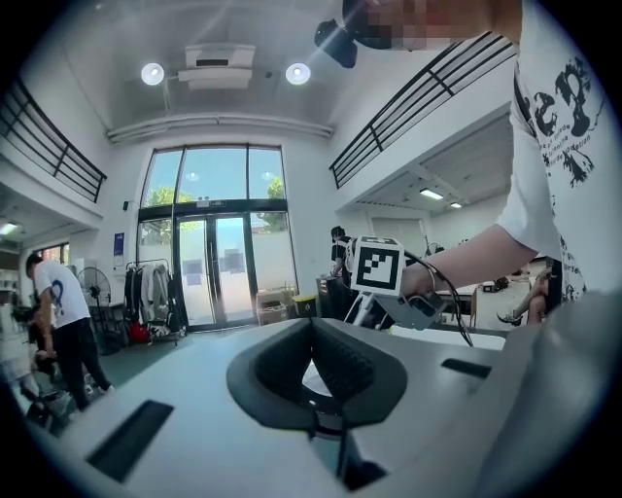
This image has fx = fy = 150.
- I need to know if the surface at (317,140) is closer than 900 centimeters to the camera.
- yes
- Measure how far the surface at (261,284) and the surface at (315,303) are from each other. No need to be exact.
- A string stretched from the surface at (261,284) to the surface at (315,303) would measure 145 centimeters.
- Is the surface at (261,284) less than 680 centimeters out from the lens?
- yes
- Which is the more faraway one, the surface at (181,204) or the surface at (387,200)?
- Between the surface at (387,200) and the surface at (181,204), the one that lies farther from the camera is the surface at (387,200).
